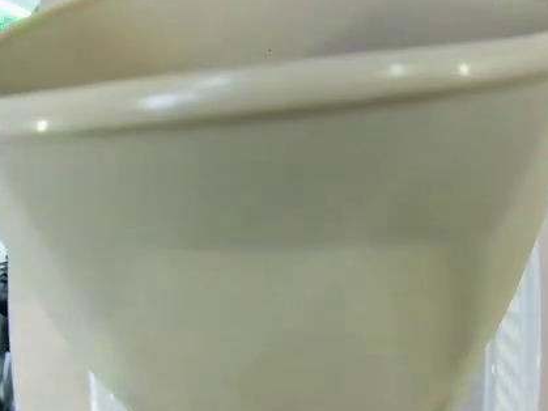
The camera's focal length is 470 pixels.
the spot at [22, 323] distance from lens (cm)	35
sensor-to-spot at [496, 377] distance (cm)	22
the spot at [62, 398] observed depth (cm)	32
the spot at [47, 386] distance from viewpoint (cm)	33
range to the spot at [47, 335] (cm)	33
